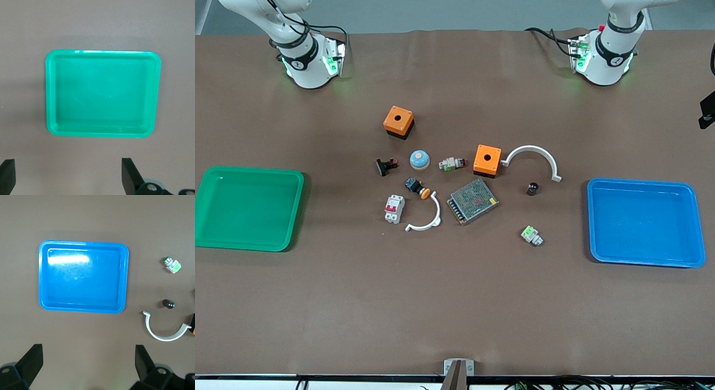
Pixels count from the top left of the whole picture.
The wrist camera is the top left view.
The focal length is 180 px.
(1) What lateral and vertical jog brings the TCP onto the line toward the green tray at (102, 95)?
Options: right by 8 centimeters and up by 1 centimeter | left by 8 centimeters and up by 1 centimeter
Solution: right by 8 centimeters and up by 1 centimeter
(2) The green tray at (102, 95): how far in front of the fingers, along the direction the hand points?
Options: 40 centimeters | 26 centimeters
Solution: 40 centimeters
